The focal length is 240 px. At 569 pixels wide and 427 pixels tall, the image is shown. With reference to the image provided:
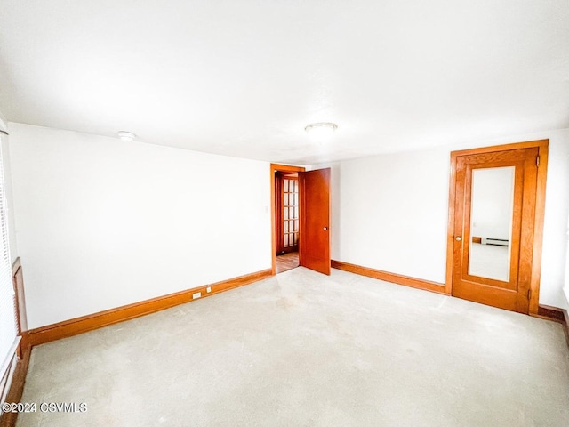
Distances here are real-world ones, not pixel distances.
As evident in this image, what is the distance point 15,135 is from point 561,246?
19.2ft

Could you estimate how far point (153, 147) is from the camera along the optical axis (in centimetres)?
309

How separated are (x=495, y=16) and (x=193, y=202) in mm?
3411

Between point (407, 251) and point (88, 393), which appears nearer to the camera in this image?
point (88, 393)

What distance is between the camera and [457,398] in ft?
5.54

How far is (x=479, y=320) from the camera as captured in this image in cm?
279

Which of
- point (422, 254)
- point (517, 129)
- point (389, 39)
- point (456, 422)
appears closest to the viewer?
point (389, 39)

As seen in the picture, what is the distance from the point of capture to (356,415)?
157 centimetres

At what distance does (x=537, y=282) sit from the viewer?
281cm

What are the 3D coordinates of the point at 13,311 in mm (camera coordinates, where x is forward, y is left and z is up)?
(1902, 2180, -791)

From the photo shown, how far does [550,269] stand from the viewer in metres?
2.75

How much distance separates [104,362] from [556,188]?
505 cm

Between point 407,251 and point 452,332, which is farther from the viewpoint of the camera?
point 407,251

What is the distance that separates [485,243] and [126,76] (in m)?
4.36

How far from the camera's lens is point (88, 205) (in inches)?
104

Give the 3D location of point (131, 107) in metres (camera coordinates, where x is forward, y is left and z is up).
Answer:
(1.87, 1.22, 0.84)

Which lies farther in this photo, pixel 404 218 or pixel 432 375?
pixel 404 218

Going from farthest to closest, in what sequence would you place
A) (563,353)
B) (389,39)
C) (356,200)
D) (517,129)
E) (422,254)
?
(356,200) → (422,254) → (517,129) → (563,353) → (389,39)

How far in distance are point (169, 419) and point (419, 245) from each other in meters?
3.75

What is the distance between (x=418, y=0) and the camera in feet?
2.90

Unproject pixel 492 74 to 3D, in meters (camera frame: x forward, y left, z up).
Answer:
(1.42, -1.25, 0.84)

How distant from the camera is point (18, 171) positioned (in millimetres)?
2279

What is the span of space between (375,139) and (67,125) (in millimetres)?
3352
